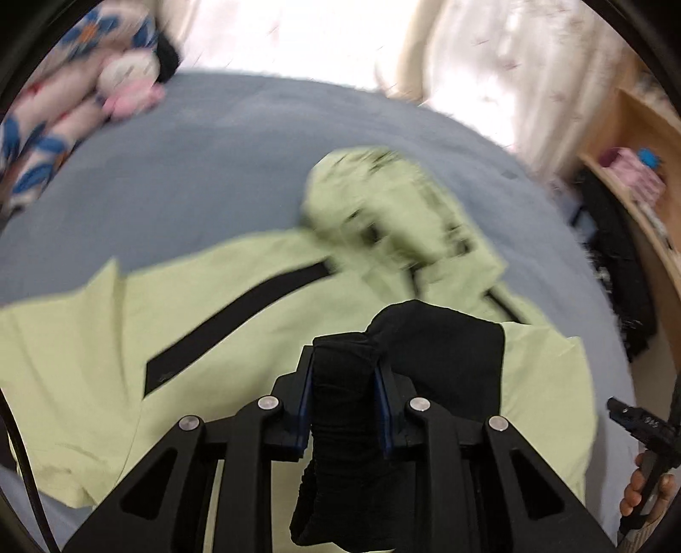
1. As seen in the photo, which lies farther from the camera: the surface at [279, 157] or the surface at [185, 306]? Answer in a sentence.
That's the surface at [279, 157].
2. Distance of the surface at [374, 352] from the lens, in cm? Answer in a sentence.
It's roughly 10.5 centimeters from the lens.
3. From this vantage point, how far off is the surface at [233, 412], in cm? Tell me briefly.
Close to 16.3 centimeters.
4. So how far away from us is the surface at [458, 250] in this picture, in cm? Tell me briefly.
29.1 centimeters from the camera.
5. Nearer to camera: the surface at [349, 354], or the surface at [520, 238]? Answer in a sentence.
The nearer one is the surface at [349, 354].
